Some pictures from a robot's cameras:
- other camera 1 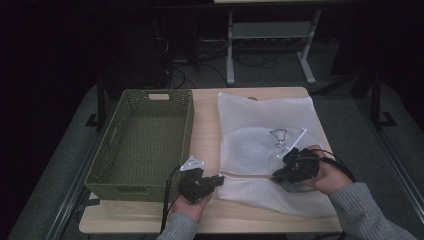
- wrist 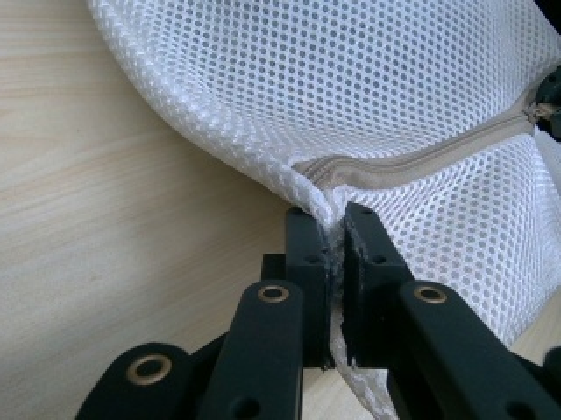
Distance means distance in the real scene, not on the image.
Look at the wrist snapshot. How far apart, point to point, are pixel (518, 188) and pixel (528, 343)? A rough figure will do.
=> Roughly 11 centimeters.
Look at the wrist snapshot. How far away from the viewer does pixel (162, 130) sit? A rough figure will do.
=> Pixel (162, 130) sits about 20 centimeters away.
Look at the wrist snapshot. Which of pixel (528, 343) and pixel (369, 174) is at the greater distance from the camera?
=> Pixel (528, 343) is further away.
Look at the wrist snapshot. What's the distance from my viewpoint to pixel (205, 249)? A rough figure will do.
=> Looks like 17 centimeters.
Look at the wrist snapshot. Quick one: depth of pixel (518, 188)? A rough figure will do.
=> About 16 centimeters from the camera.
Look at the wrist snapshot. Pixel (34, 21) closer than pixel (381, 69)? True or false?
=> false
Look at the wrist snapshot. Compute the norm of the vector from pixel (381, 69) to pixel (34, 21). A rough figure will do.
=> It comes to 18 centimeters.
